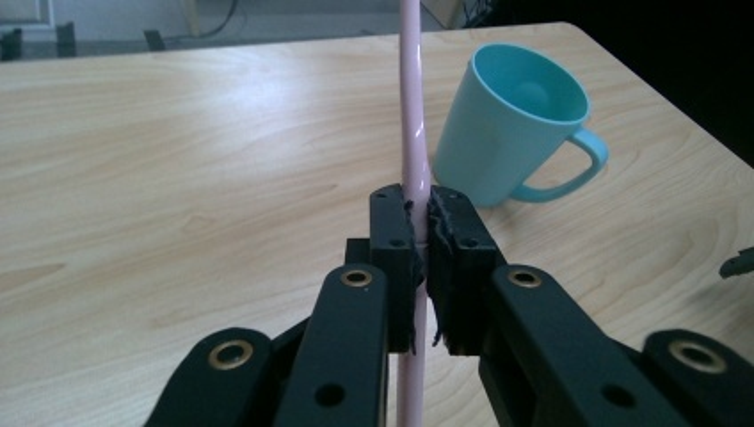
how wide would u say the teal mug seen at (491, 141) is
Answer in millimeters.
Something like 108 millimeters.
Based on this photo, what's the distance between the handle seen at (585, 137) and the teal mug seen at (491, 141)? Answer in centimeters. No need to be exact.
Somewhere around 6 centimeters.
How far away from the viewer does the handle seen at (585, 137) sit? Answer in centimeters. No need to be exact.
26 centimeters or so.
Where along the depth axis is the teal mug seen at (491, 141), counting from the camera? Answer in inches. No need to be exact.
Maybe 10 inches.
